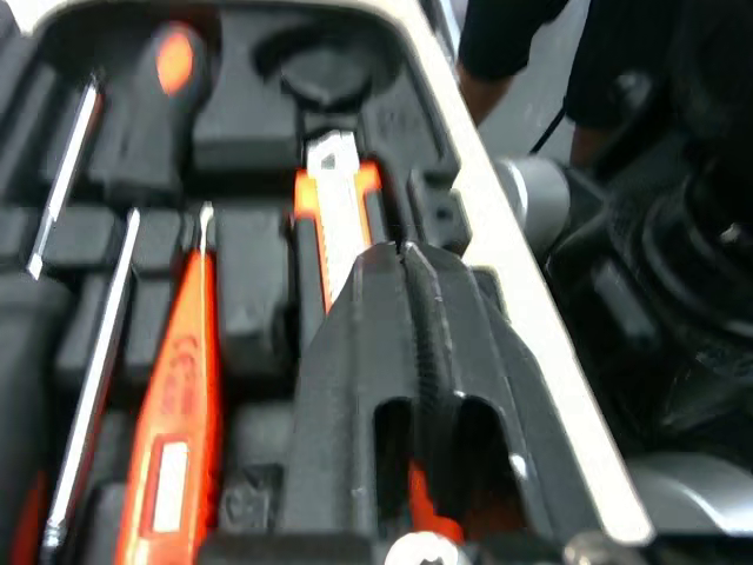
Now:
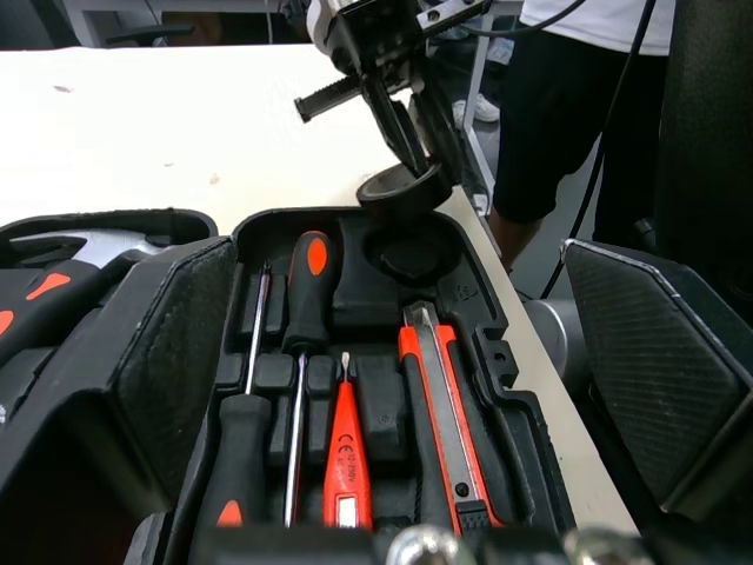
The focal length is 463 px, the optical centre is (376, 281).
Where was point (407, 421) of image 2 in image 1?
[290, 317]
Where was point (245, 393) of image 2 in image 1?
[26, 272]
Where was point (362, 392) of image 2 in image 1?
[224, 270]
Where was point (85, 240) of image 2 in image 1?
out of view
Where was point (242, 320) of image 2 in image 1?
[44, 157]
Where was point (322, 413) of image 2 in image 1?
[156, 303]
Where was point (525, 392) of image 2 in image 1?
[479, 269]
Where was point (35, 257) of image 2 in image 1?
out of view
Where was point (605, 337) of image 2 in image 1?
on the gripper
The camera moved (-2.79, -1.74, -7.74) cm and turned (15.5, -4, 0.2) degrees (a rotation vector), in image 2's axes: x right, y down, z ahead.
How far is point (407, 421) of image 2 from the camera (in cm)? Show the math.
Same point in image 1: (290, 317)
Lens distortion: small
With the camera's turn undone = (290, 317) rotated by (-15.5, 4, -0.2) degrees = (319, 448)
Shift in x = 319 - 407 = -88 px
Pixels from centre = 319 - 376 = -57 px
Depth = (focal length * move right - pixels from centre * move ahead) / shift = (463 * (-2.79) - (-57) * (-7.74)) / (-88) = (-1291.77 - 441.18) / (-88) = -1732.95 / (-88) = 19.7 cm
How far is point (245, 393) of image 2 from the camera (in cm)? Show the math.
Same point in image 1: (26, 272)
Lens distortion: small
With the camera's turn undone = (26, 272) rotated by (-15.5, 4, -0.2) degrees = (65, 398)
Shift in x = 65 - 245 = -180 px
Pixels from centre = 65 - 376 = -311 px
Depth = (focal length * move right - pixels from centre * move ahead) / shift = (463 * (-2.79) - (-311) * (-7.74)) / (-180) = (-1291.77 - 2407.14) / (-180) = -3698.91 / (-180) = 20.5 cm
